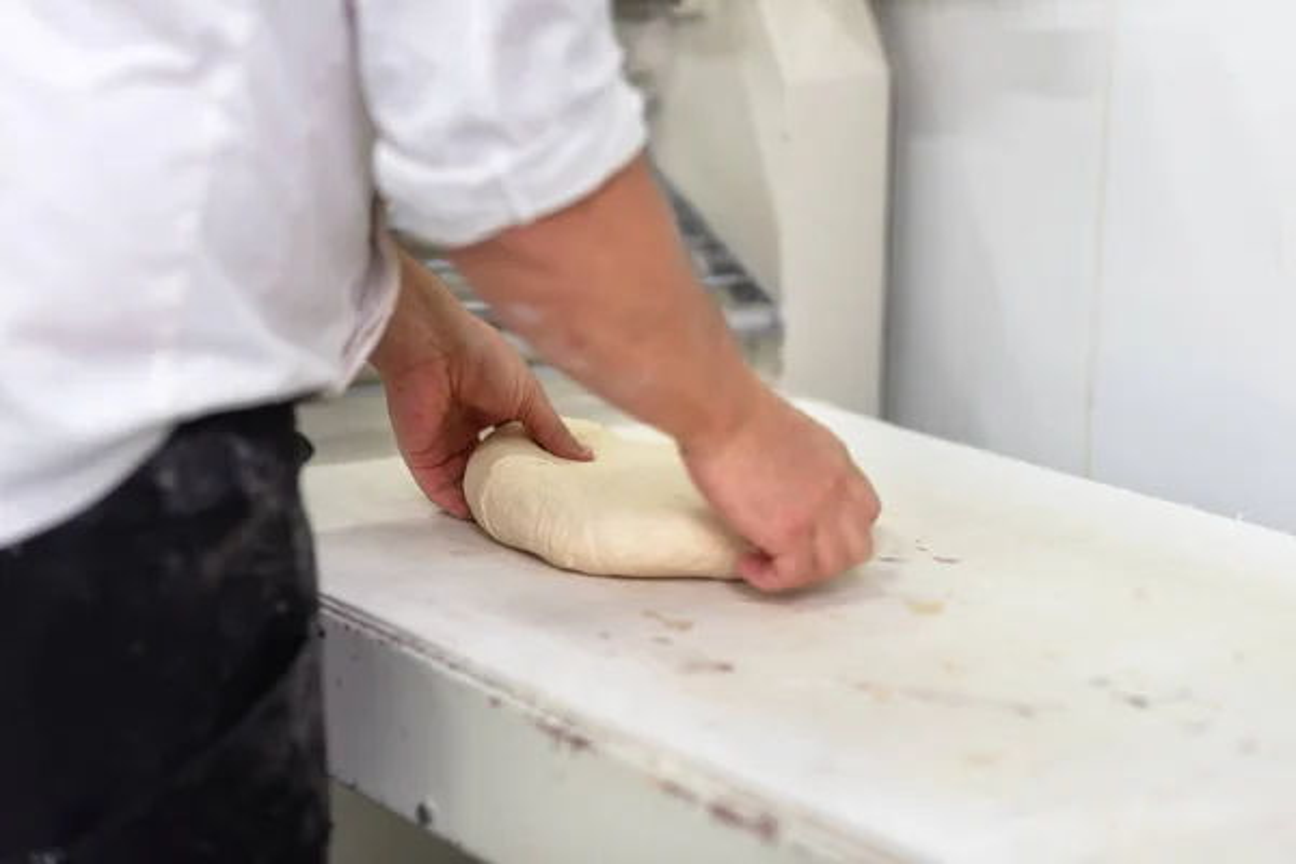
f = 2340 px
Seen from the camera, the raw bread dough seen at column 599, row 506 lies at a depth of 1.78 meters.
